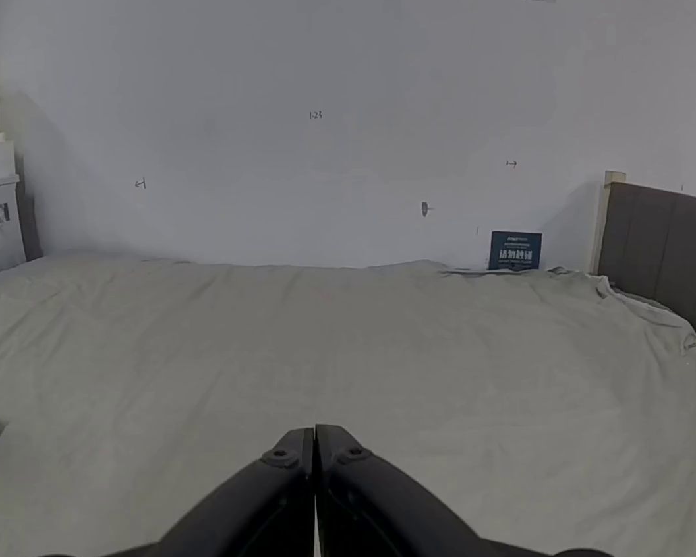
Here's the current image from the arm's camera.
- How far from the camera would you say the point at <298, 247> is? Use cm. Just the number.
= 119.5
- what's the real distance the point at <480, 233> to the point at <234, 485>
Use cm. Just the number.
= 117.1
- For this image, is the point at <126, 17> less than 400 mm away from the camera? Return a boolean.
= false
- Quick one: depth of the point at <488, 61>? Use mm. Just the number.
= 971
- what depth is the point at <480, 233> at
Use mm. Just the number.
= 1138
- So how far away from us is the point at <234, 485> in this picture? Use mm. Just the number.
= 72
